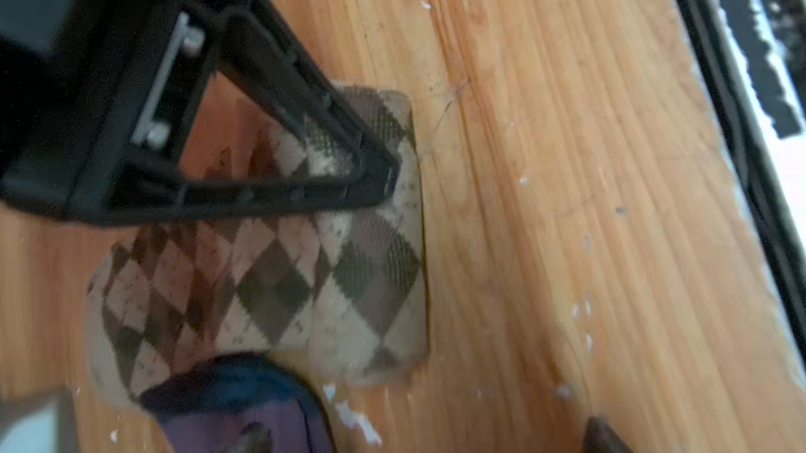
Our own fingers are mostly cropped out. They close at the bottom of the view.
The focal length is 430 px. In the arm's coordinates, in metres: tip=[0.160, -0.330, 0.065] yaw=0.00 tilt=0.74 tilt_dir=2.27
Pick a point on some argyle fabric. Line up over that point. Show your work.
Argyle fabric: pixel (318, 282)
Spot straight below the gripper: (491, 381)
Error right in the image ≈ -0.045 m
Error up in the image ≈ 0.031 m
Image right, in the arm's axes = (cos(yaw), sin(yaw)) = (cos(0.00), sin(0.00)) = (1.000, 0.000)
Image up, in the arm's axes = (-sin(yaw), cos(yaw)) = (0.000, 1.000)
Move = error right × image right + error up × image up = -0.045 × (1.000, 0.000) + 0.031 × (0.000, 1.000) = (-0.045, 0.031) m
Target = tip + move = (0.160, -0.330) + (-0.045, 0.031) = (0.115, -0.299) m
Distance to move = √((-0.045)² + 0.031²) = 0.055 m
Lined up before moving (within 0.02 m)? 0.055 ≥ 0.02, so no
